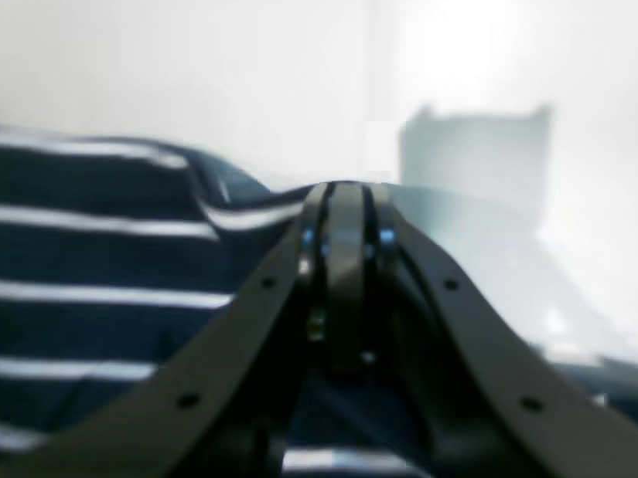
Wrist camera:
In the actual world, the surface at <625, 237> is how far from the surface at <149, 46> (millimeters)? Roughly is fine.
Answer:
149 millimeters
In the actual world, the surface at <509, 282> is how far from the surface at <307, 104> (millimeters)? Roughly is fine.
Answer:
81 millimeters
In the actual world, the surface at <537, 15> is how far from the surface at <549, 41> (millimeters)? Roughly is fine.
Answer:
7 millimeters
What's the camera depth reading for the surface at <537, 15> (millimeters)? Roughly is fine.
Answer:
100 millimeters
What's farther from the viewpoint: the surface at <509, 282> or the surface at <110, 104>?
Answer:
the surface at <110, 104>
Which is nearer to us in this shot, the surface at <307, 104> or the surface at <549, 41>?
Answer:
the surface at <549, 41>
